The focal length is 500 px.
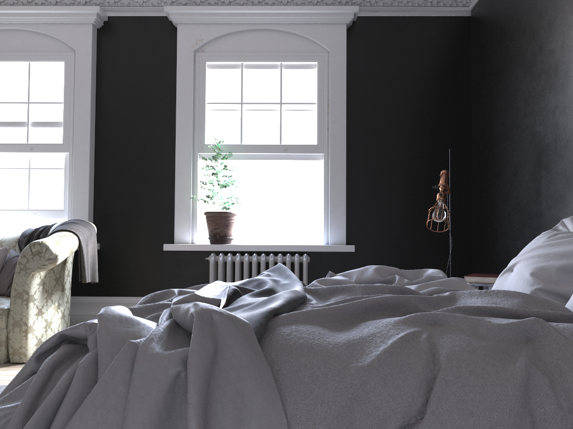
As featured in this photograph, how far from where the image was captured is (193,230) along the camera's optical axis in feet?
17.6

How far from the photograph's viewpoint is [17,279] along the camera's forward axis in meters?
3.79

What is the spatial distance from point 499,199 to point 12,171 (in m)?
5.13

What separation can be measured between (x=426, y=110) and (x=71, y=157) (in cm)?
393

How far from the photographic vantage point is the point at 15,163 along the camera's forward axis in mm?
5489

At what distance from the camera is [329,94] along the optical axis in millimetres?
5358

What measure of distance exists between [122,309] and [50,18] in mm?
4942

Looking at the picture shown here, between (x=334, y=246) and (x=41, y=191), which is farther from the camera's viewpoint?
(x=41, y=191)

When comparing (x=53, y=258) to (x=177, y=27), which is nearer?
(x=53, y=258)

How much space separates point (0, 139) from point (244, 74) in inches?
109

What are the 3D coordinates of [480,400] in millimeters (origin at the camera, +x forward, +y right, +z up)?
(1269, 496, -451)

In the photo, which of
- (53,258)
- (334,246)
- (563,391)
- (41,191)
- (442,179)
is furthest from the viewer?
(41,191)

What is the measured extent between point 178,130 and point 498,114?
326 cm

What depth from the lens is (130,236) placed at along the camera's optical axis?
18.0ft

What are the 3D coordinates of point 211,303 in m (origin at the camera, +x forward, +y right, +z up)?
(1.52, -0.23, -0.24)

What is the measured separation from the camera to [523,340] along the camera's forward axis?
150 centimetres

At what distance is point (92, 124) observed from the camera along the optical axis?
5445 millimetres

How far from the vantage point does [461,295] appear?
2100mm

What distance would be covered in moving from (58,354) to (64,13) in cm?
507

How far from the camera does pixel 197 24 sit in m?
5.40

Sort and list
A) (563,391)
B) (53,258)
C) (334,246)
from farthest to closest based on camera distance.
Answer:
1. (334,246)
2. (53,258)
3. (563,391)

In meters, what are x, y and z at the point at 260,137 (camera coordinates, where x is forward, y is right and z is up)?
(5.41, -0.28, 0.95)
